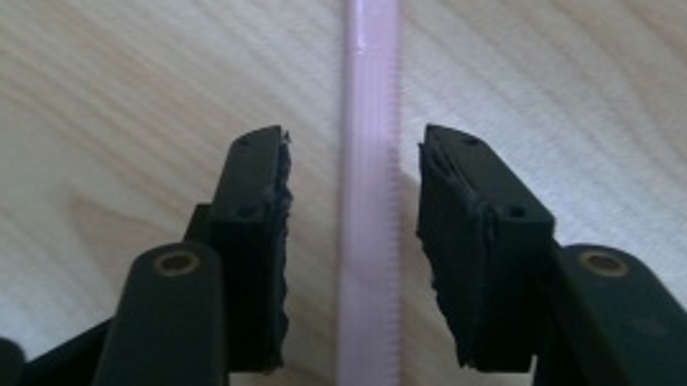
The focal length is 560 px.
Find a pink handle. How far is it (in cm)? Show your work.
Location: (371, 90)
Endpoints: (343, 140), (397, 140)
Apparent size = 397 - 343 = 54 px
Actual size ≈ 1.2 cm
Distance from the camera = focal length × actual size / apparent size = 560 × 1.2 / 54 = 12.4 cm
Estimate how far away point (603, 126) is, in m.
0.126
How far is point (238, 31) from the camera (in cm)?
13.8
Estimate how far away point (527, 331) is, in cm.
7.5
